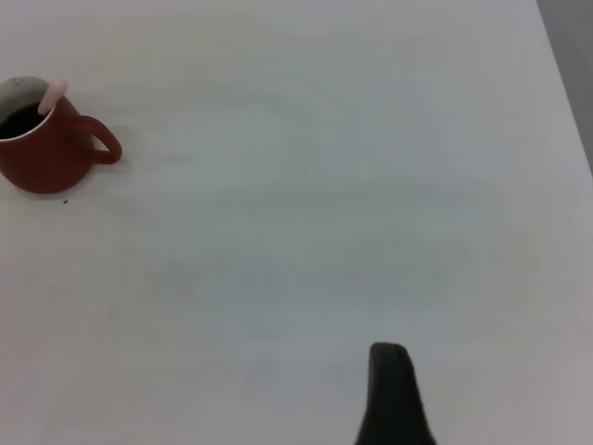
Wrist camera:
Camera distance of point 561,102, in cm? Around 60.0 cm.
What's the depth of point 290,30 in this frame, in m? Around 0.668 m.
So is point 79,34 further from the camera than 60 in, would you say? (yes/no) No.
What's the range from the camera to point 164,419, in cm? Around 46.0 cm.
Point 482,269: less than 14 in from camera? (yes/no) No.
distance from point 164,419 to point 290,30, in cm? Around 45.2 cm.
